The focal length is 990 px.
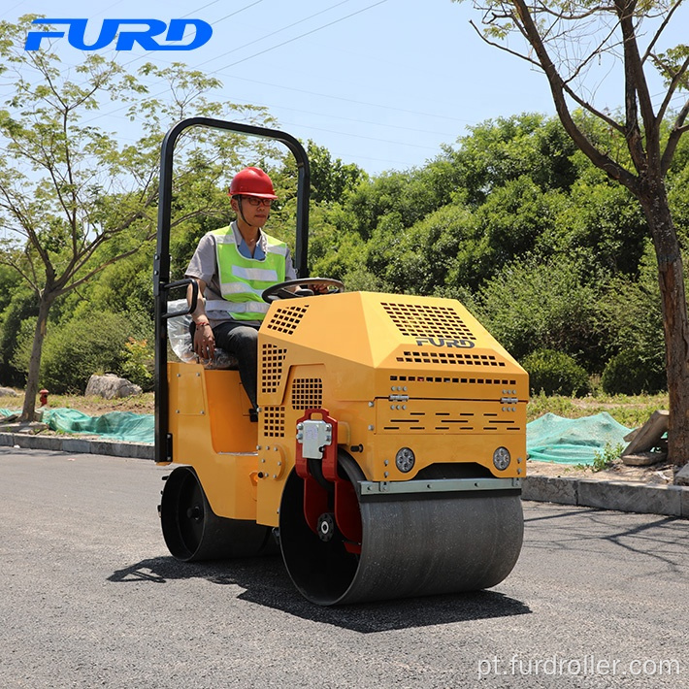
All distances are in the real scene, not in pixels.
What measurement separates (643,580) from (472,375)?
166 cm

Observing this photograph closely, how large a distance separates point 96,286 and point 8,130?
22.1 meters

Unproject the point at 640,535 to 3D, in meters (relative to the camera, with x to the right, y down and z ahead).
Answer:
(2.10, 1.35, 7.00)

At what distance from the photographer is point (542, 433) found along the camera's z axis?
11.9 m

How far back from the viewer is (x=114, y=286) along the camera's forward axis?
4022cm

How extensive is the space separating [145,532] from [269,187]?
2.64m

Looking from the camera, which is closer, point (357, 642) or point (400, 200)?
point (357, 642)

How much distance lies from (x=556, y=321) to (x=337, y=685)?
764 inches

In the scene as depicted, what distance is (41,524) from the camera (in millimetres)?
7262

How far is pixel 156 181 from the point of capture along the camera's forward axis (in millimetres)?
19625

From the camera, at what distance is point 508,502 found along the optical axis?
4.73 m

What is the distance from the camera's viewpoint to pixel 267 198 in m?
5.84

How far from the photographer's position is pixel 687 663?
3670 mm

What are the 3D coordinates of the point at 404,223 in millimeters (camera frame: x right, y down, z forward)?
(2065, -4181, 34250)

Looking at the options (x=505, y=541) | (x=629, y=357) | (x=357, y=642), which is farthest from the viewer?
(x=629, y=357)

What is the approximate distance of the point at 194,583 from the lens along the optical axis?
5168 millimetres

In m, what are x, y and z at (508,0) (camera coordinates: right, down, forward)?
(1.65, -3.48, 10.00)

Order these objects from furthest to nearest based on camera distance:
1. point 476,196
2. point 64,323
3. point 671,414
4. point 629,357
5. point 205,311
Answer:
1. point 64,323
2. point 476,196
3. point 629,357
4. point 671,414
5. point 205,311

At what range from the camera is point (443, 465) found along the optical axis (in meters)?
4.65

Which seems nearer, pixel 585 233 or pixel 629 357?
pixel 629 357

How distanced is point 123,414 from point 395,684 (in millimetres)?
14525

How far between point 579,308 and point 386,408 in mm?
18569

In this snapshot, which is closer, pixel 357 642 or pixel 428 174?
pixel 357 642
